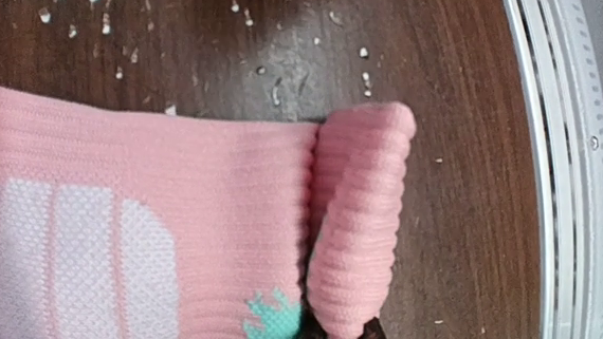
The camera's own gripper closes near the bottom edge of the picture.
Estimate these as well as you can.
Prompt: If I want the fingers aimed exactly at the pink sock at (149, 233), how do I shift them without going forward in centimetres?
Response: Left: 4.2 cm, up: 4.2 cm.

